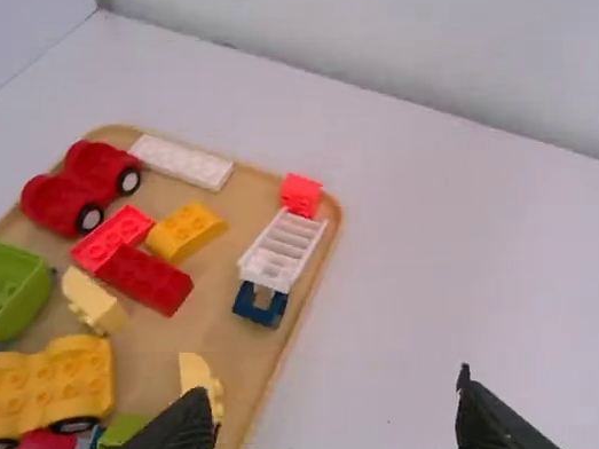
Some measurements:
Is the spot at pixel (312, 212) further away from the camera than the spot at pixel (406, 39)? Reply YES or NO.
NO
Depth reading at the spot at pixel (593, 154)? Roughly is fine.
491 millimeters
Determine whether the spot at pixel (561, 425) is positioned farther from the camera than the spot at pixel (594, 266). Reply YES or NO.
NO
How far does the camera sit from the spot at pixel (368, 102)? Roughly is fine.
514 millimeters
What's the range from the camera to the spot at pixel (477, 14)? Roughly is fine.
440 millimeters
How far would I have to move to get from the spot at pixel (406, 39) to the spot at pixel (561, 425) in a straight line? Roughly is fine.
402 millimeters
